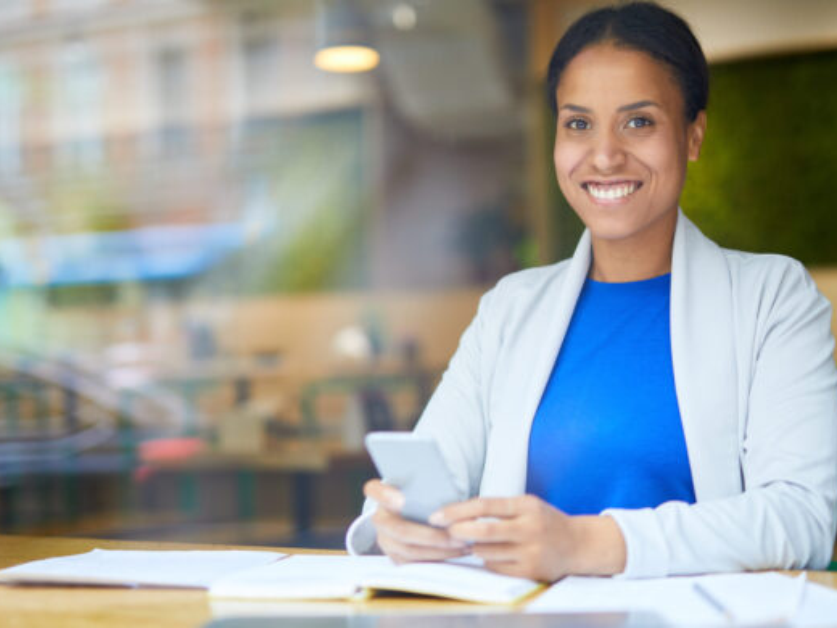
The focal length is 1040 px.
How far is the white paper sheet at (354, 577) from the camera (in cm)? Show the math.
Edge pixels: (219, 579), (540, 587)
Actual span ≈ 28.7 cm
Apparent span = sqrt((540 - 219)^2 + (587 - 579)^2) = 321 px
Distance from the camera = focal length * actual span / apparent span = 1040 * 28.7 / 321 = 93.0 cm
